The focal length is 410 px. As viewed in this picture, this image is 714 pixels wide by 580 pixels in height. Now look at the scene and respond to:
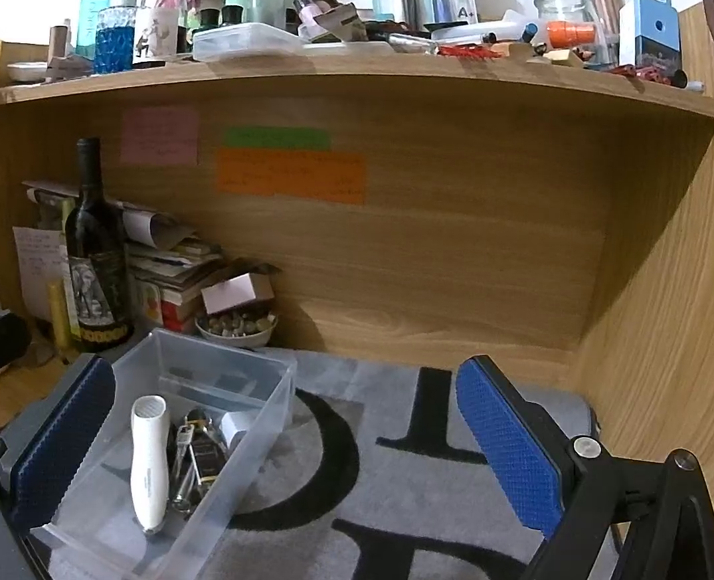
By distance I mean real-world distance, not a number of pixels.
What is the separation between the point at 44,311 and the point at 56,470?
57.0 cm

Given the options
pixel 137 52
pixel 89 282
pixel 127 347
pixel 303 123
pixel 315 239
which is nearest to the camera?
pixel 137 52

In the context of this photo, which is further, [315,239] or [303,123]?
[315,239]

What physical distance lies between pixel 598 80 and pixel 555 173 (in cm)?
23.4

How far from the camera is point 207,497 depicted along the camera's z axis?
0.23 meters

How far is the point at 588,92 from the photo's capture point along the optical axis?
0.23 meters

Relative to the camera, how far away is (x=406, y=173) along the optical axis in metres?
0.48

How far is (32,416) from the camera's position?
0.07 metres

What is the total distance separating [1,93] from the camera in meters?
0.30

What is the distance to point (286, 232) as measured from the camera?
1.751 ft

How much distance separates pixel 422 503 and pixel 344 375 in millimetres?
202

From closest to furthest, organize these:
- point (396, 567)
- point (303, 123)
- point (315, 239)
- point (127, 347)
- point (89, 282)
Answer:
point (396, 567) < point (89, 282) < point (127, 347) < point (303, 123) < point (315, 239)

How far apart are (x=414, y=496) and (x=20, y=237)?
0.58 metres

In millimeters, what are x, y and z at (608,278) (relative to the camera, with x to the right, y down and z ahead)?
(309, -4, 432)

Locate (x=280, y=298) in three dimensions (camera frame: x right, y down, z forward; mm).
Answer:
(-107, 13, 569)

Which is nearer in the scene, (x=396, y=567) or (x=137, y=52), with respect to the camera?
(x=396, y=567)

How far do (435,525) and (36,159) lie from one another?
67.6cm

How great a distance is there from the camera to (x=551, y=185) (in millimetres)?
443

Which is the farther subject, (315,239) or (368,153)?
(315,239)

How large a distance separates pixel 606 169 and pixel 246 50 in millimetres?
425

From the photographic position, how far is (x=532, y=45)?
227mm

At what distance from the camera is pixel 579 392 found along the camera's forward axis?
463 millimetres

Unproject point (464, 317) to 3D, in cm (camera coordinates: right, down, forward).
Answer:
(14.2, 3.7, 52.5)
